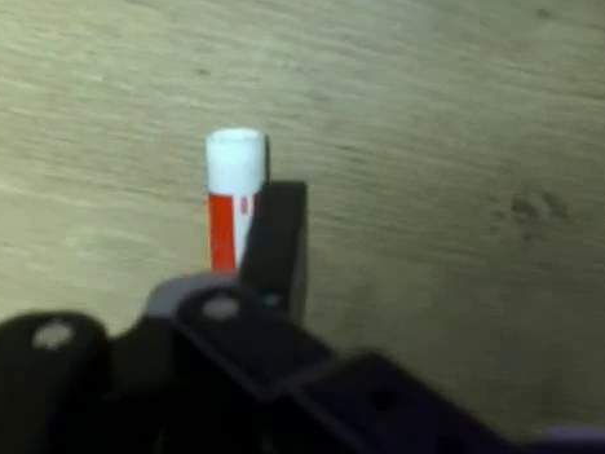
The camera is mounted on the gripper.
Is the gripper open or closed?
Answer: It's hard to tell, because only one finger can be seen clearly.
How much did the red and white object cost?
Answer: Can't tell from the photo
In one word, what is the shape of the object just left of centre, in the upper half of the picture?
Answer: Cylinder
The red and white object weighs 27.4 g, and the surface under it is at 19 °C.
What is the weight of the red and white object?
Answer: 27.4 g
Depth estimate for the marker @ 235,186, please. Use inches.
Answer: That's 12 inches.
